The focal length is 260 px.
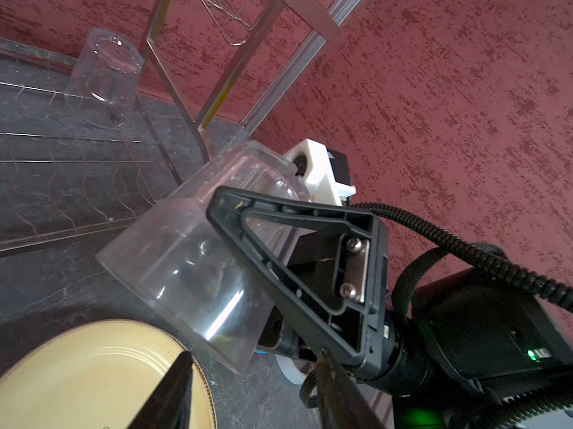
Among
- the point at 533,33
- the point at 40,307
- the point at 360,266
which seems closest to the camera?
the point at 360,266

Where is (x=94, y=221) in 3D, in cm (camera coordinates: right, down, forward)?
(-25.7, 0.9, 31.7)

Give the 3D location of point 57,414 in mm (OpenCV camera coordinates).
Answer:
(-185, 151, 186)

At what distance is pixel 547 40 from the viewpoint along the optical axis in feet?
1.619

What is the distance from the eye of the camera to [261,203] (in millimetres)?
115

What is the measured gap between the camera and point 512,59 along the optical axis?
516 mm

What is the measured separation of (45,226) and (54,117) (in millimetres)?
179

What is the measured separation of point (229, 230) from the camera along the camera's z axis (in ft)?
0.326

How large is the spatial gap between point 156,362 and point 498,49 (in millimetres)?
723

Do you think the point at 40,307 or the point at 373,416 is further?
the point at 40,307

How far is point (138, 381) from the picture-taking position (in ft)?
0.796

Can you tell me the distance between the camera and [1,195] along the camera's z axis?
255 millimetres

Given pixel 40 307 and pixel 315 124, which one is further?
pixel 315 124

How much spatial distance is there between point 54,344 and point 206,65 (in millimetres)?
582

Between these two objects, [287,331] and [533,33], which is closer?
[287,331]

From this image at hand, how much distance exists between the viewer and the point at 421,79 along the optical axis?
23.28 inches

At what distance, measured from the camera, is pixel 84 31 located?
40.1cm

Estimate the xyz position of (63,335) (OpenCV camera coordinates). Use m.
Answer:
(-0.188, 0.096, 0.196)

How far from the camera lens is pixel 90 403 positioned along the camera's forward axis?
206mm

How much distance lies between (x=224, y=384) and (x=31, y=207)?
0.316 m

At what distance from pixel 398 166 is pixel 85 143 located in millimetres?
613

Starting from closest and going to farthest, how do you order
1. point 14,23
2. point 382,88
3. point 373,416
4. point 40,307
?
point 373,416 → point 40,307 → point 14,23 → point 382,88

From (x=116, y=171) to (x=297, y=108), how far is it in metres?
0.524
